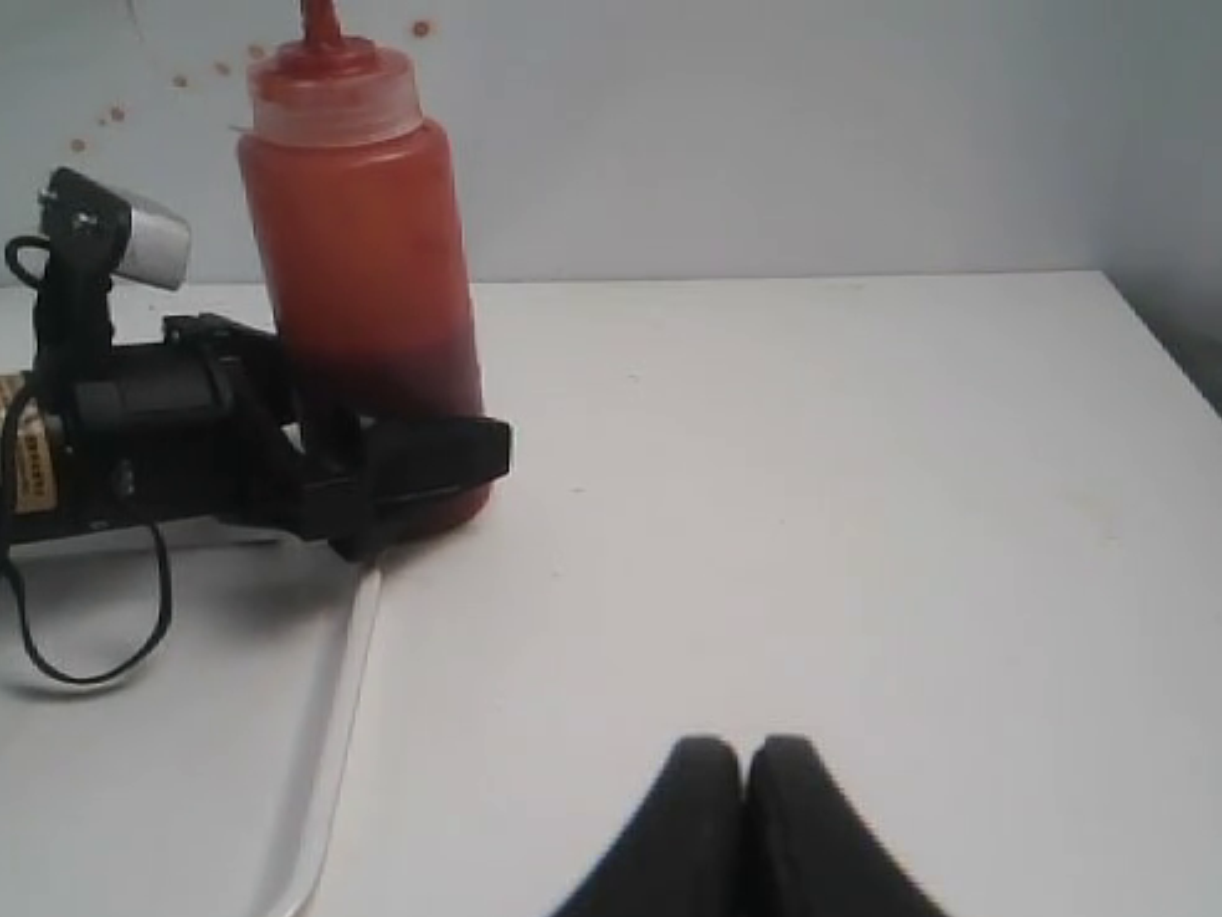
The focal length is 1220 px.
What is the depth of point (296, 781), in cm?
36.7
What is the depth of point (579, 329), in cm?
64.8
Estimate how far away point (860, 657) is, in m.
0.419
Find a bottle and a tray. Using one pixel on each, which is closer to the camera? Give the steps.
Bottle: pixel (368, 224), depth ≈ 42.6 cm
Tray: pixel (130, 821), depth ≈ 35.2 cm
Comparison: 35.2 < 42.6
Answer: tray
